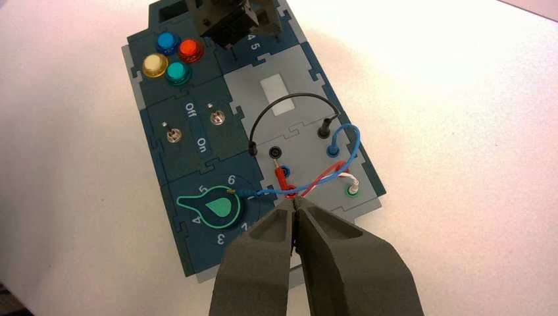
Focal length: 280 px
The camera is thirty-seven centimetres above the table.
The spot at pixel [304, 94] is nine centimetres above the table.
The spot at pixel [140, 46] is nine centimetres above the table.
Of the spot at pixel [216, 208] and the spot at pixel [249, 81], the spot at pixel [216, 208] is higher.
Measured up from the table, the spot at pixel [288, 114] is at nine centimetres.
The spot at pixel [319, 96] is nine centimetres above the table.
